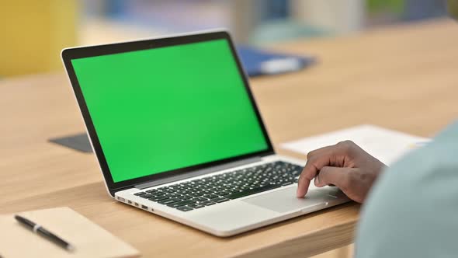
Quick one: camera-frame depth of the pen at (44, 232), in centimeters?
135.0 cm.
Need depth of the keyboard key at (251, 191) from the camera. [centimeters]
149.4 cm.
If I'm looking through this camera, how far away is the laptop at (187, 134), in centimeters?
161.7 cm.
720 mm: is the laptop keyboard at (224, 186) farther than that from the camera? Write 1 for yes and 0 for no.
1
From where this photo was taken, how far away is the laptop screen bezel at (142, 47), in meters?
1.636 m.
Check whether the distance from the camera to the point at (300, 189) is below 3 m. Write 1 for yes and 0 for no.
1
